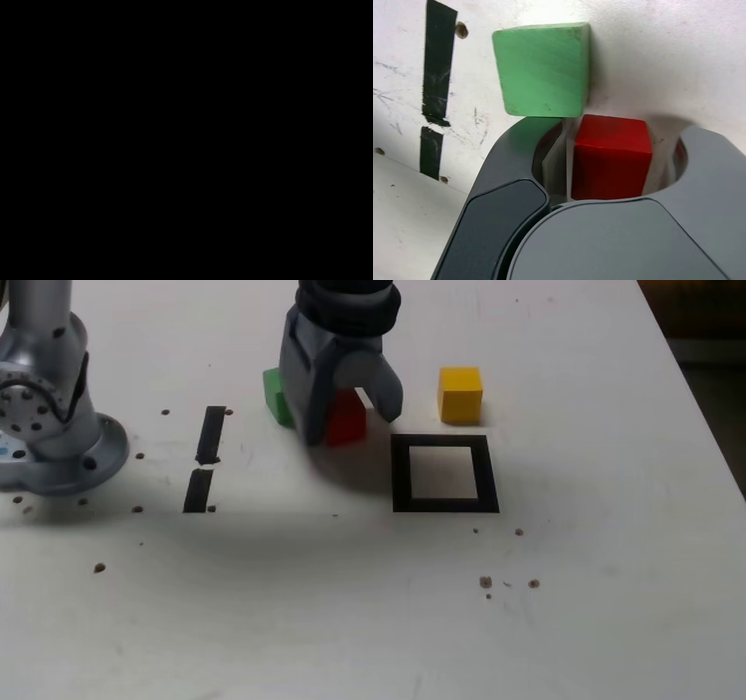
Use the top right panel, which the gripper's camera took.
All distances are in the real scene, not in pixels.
Distance from pixel (x=660, y=207) to pixel (x=426, y=231)? Use a full sentence.
Answer:
The estimated distance from pixel (x=660, y=207) to pixel (x=426, y=231) is 0.280 m.
What's the camera depth reading for the green cube @ (x=542, y=70)? Use a full sentence.
Answer:
The camera is separated from the green cube @ (x=542, y=70) by 0.097 m.
Find the real distance, not the image one, between the green cube @ (x=542, y=70) and the red cube @ (x=609, y=155). Use a full sentence.
Answer:
From the green cube @ (x=542, y=70) to the red cube @ (x=609, y=155) it is 0.050 m.
